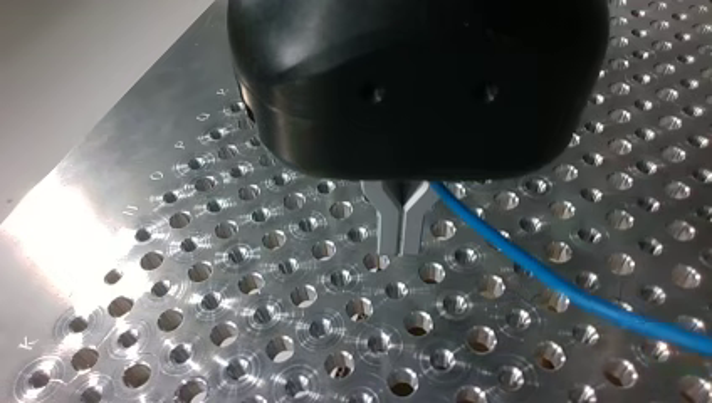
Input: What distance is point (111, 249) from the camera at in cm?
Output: about 19 cm
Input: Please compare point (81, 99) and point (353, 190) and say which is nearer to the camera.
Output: point (353, 190)
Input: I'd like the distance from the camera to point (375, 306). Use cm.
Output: about 17 cm
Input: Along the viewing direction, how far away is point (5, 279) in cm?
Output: about 19 cm
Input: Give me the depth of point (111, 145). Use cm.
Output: about 23 cm
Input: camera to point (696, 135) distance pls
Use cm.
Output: about 21 cm
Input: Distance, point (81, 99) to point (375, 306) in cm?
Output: about 20 cm
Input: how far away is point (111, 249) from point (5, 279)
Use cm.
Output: about 4 cm
